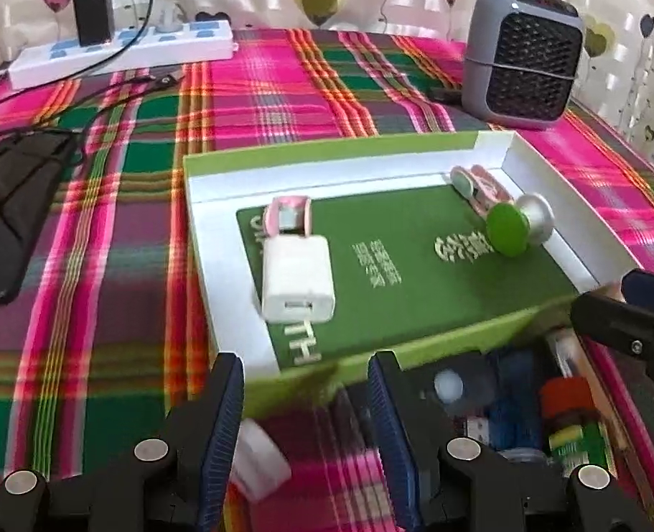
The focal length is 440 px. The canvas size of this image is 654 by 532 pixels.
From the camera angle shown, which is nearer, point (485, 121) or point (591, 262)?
point (591, 262)

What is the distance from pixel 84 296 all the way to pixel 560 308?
0.779 feet

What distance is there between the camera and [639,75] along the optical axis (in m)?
0.621

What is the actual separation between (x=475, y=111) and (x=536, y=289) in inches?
7.86

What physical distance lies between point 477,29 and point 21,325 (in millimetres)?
394

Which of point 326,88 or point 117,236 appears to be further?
point 326,88

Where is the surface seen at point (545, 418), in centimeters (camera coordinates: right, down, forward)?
(9.5, 6.7, 16.8)

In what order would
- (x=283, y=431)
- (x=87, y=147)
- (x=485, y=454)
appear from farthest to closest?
1. (x=87, y=147)
2. (x=283, y=431)
3. (x=485, y=454)

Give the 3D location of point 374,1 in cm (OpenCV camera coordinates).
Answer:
(6.7, -34.9, 50.9)

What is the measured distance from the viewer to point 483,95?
35.3 cm

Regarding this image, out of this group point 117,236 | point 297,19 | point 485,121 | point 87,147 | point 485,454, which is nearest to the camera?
point 485,454

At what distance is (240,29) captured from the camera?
0.500 m

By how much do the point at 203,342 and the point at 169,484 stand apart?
127 millimetres

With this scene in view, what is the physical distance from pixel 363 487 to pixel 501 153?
259 mm

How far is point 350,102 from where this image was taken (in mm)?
377

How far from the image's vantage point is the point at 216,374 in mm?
103

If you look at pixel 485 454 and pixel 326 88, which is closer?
pixel 485 454

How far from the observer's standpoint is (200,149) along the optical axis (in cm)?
29.7

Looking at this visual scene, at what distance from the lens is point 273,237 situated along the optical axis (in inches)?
8.42

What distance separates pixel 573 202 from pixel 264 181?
0.203 m

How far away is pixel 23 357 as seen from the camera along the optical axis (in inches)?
6.81

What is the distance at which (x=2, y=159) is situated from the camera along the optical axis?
0.844 feet

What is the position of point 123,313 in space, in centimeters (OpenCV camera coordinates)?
(-9.8, 2.4, 19.9)
